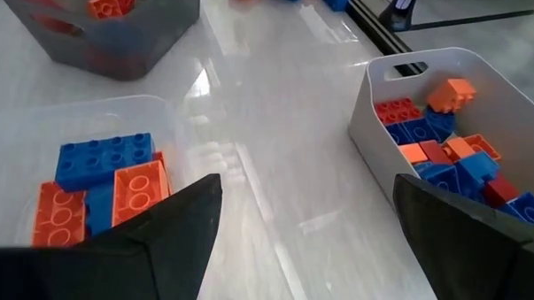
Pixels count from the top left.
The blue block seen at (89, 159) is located 18.3 centimetres from the end effector's fingertips.
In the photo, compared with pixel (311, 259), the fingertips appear higher.
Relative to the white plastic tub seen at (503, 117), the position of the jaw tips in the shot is lower.
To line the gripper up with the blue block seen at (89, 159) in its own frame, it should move 15.1 centimetres to the left and 3.1 centimetres down.
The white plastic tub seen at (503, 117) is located 27.4 centimetres from the end effector's fingertips.
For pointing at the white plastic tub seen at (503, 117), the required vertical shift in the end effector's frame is down.
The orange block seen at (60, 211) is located 19.6 centimetres from the end effector's fingertips.
